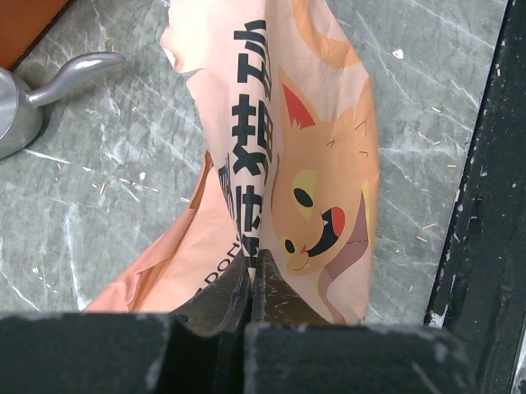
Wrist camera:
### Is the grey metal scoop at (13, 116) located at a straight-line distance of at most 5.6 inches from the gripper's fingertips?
No.

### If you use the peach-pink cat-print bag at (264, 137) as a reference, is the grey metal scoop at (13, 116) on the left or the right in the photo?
Left.

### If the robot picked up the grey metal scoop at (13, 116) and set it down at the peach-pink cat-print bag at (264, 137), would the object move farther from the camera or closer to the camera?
Closer.

